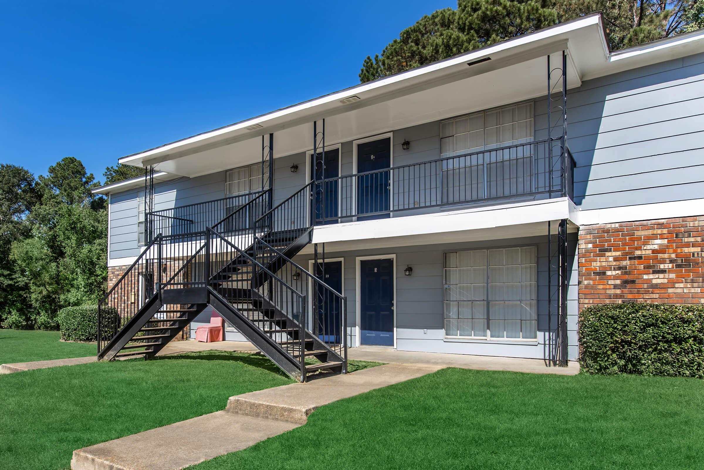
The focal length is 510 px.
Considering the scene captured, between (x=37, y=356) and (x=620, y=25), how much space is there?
69.7 feet

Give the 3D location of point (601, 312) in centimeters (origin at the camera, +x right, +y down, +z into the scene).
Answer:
(397, 124, 816)

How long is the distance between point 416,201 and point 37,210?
24.2 meters

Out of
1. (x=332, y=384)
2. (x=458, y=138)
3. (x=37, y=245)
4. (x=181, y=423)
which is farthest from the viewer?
(x=37, y=245)

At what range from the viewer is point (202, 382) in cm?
807

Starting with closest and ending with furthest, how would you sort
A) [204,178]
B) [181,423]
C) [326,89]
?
[181,423], [204,178], [326,89]

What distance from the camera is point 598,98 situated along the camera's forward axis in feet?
31.0

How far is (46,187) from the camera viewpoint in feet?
135

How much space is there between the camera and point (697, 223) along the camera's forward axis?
327 inches

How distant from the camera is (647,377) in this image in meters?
7.48

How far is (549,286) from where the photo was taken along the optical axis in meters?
8.71

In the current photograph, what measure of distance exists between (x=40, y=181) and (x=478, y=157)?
41.9 m

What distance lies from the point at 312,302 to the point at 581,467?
9697 mm

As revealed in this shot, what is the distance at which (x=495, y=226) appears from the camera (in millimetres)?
8875

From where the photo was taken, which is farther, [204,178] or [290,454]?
[204,178]

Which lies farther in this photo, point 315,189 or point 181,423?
point 315,189

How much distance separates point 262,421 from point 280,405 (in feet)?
0.85

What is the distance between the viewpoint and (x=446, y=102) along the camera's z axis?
1039 centimetres

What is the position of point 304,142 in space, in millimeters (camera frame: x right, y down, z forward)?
(-1213, -2355, 13109)

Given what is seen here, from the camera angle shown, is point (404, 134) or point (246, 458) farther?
point (404, 134)

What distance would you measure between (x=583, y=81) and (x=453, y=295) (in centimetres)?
491

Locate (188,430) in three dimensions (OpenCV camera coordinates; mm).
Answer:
(-1748, 2087, 5480)

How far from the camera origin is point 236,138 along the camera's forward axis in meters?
12.5
